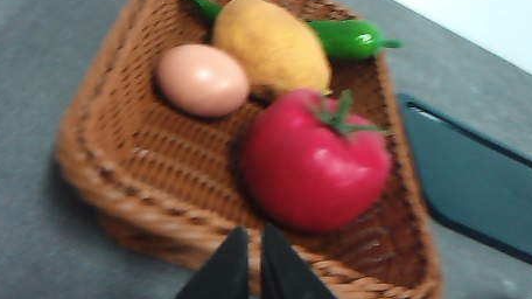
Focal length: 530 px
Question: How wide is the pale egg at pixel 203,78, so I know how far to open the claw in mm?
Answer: approx. 58 millimeters

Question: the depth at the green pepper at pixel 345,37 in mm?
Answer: approx. 413 millimeters

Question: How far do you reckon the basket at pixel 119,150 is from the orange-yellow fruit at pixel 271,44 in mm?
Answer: approx. 127 millimeters

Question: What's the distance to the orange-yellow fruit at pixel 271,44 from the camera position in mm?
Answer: approx. 352 millimeters

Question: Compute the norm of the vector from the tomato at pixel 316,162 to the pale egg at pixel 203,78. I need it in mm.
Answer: approx. 93 millimeters

